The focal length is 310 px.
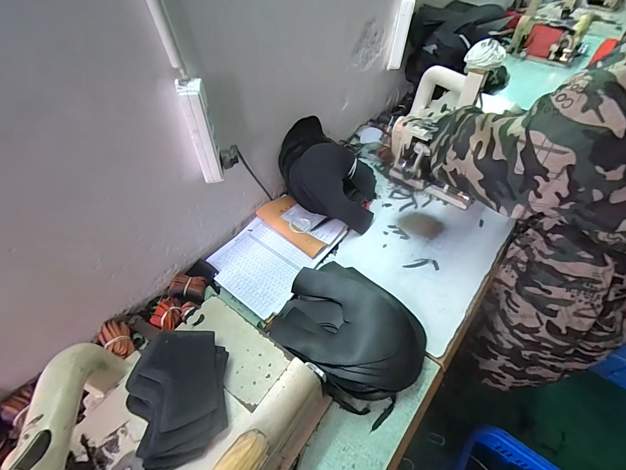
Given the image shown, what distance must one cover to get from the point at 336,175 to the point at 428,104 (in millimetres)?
417

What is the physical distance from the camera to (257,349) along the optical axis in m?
0.452

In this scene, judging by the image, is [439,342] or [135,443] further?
[439,342]

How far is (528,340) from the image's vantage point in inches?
27.17

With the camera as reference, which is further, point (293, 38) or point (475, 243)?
point (475, 243)

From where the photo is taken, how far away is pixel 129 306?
61.0 centimetres

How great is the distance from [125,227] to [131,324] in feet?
0.693

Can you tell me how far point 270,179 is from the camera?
79.0 cm

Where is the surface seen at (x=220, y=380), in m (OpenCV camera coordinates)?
(-0.122, 0.192, 0.405)

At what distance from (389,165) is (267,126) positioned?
416mm

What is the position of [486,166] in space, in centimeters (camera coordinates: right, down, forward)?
(29.0, -11.4, 51.2)

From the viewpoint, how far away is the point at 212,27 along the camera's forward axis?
1.638ft

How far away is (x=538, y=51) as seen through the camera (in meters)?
1.370

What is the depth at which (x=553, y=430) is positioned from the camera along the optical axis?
1146 millimetres

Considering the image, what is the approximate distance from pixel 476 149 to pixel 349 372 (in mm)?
441

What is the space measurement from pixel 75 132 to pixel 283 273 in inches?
17.35

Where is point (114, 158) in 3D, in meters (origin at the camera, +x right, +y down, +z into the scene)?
(-0.291, -0.112, 0.450)

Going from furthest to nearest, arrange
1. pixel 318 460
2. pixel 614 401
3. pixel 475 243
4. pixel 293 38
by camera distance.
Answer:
pixel 614 401, pixel 475 243, pixel 293 38, pixel 318 460

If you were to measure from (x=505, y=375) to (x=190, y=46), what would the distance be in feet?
3.199

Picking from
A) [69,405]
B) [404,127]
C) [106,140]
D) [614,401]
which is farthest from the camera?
[614,401]

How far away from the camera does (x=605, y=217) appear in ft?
1.625

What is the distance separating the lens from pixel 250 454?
1.219 ft

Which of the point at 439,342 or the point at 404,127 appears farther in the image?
the point at 404,127
